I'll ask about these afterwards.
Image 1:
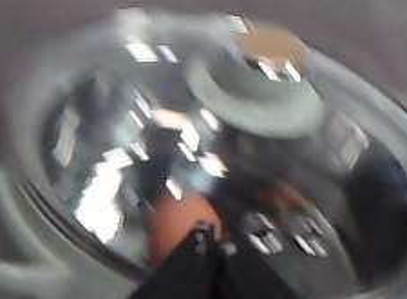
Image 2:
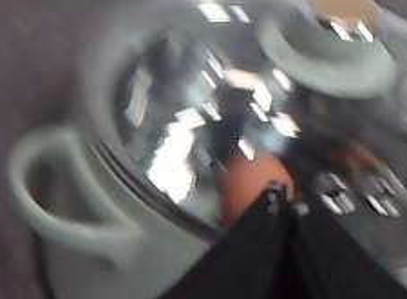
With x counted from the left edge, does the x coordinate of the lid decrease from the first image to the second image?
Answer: no
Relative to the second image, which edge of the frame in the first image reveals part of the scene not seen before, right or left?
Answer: right
